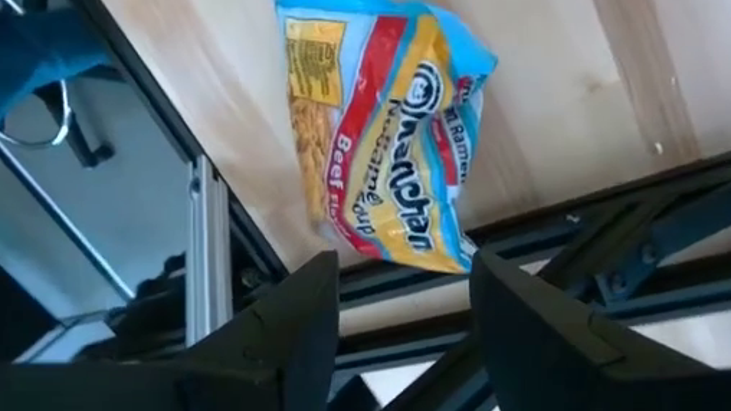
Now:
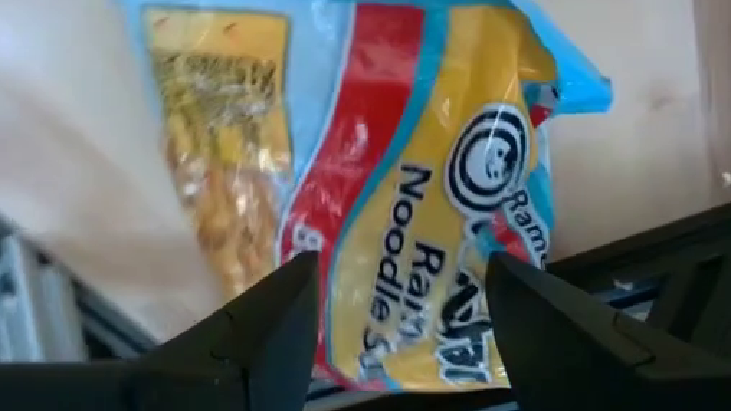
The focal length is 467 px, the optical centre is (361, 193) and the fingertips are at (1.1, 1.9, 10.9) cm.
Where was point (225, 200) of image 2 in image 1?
[310, 123]
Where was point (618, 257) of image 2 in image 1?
[577, 204]
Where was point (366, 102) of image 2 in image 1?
[374, 65]
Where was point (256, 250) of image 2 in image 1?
[321, 151]
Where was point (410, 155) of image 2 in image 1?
[392, 94]
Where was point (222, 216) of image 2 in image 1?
[308, 131]
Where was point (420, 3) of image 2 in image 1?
[406, 14]
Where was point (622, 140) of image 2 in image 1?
[573, 116]
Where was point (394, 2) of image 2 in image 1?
[395, 14]
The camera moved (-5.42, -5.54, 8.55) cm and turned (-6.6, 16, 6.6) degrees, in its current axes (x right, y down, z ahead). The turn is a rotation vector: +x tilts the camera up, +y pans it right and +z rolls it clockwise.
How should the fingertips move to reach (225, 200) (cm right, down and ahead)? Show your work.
Same point in image 1: (310, 123)
Lens distortion: small
Without the rotation = (310, 123) rotated by (6.6, -16, -6.6) degrees = (155, 74)
Shift in y = 74 - 200 = -126 px
Pixels from centre = 74 - 193 = -119 px
Depth = (focal length · move down - pixels from centre · move ahead) / shift = (467 · (-5.54) - (-119) · 8.55) / (-126) = (-2587.18 - (-1017.45)) / (-126) = -1569.73 / (-126) = 12.5 cm
Right of the camera = (x - centre x) · depth / focal length = (225 - 361) · 12.5 / 467 = -3.6 cm
Down from the camera = (y - centre y) · depth / focal length = (200 - 193) · 12.5 / 467 = 0.2 cm
From the fingertips = (right, down, depth) - fingertips = (-3.6, 0.2, 12.5) - (1.1, 1.9, 10.9) = (-4.7, -1.7, 1.6) cm
Is that point where the fingertips would close? no
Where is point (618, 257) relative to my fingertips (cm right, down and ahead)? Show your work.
Same point in image 1: (577, 204)
Lens distortion: small
Without the rotation = (577, 204) rotated by (6.6, -16, -6.6) degrees = (431, 135)
Shift in x = 431 - 618 = -187 px
Pixels from centre = 431 - 361 = 70 px
Depth = (focal length · move right - pixels from centre · move ahead) / shift = (467 · (-5.42) - 70 · 8.55) / (-187) = (-2531.14 - 598.5) / (-187) = -3129.64 / (-187) = 16.7 cm
Right of the camera = (x - centre x) · depth / focal length = (618 - 361) · 16.7 / 467 = 9.2 cm
Down from the camera = (y - centre y) · depth / focal length = (257 - 193) · 16.7 / 467 = 2.3 cm
From the fingertips = (right, down, depth) - fingertips = (9.2, 2.3, 16.7) - (1.1, 1.9, 10.9) = (8.1, 0.4, 5.8) cm
Is that point where the fingertips would close? no
